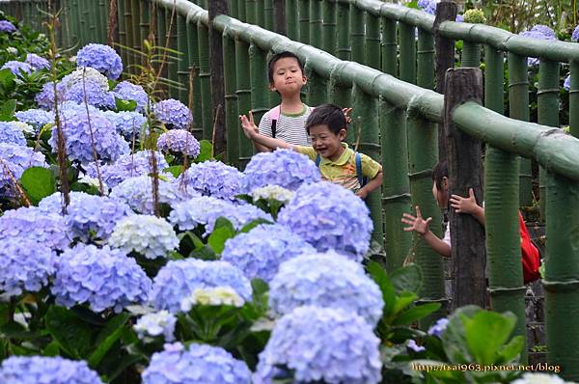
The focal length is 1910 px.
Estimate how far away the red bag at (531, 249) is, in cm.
576.0
